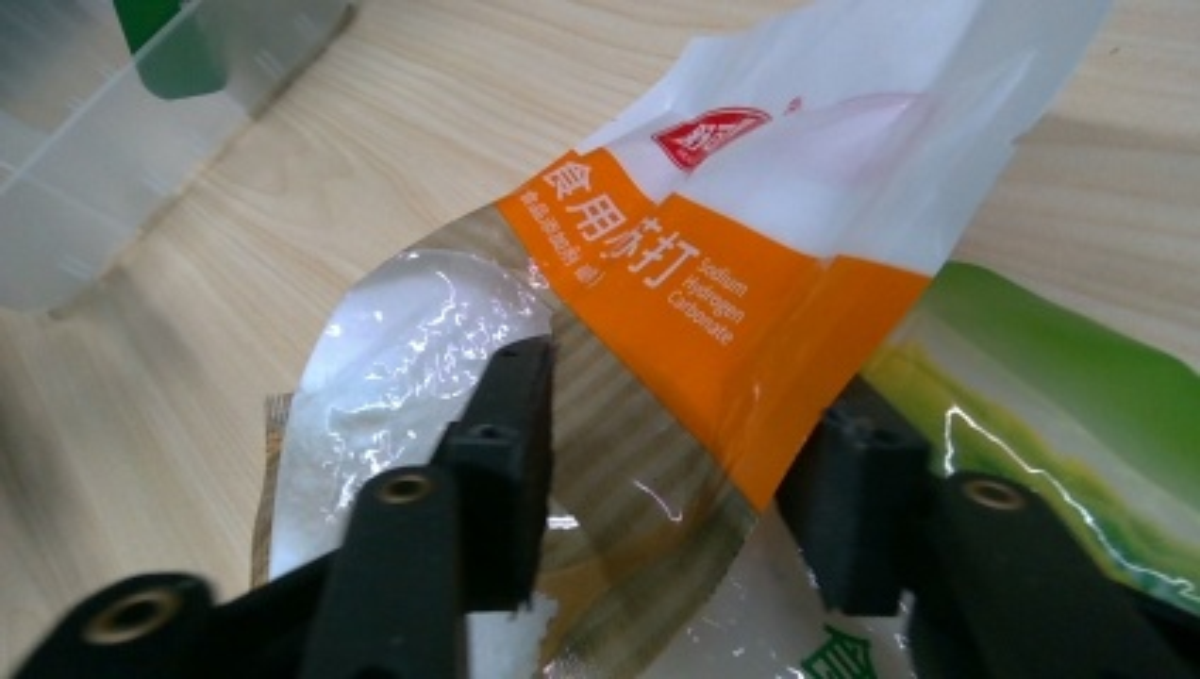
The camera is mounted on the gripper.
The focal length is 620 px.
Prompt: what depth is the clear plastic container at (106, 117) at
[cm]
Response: 25.0 cm

